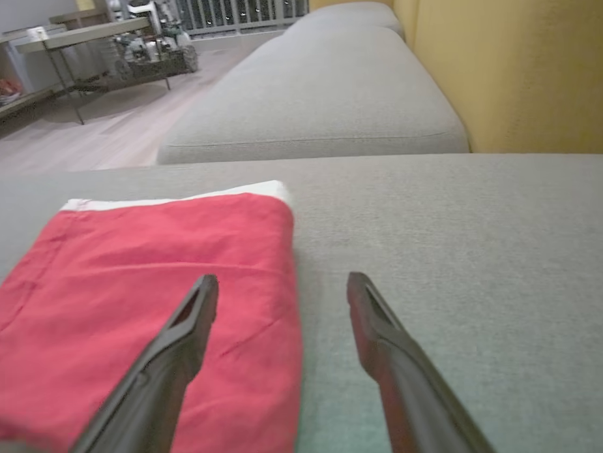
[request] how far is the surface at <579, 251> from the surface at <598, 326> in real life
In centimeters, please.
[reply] 6.4 cm.
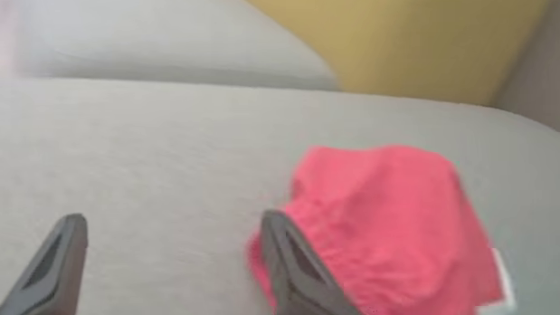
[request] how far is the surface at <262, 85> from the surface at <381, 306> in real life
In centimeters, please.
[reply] 61.1 cm.
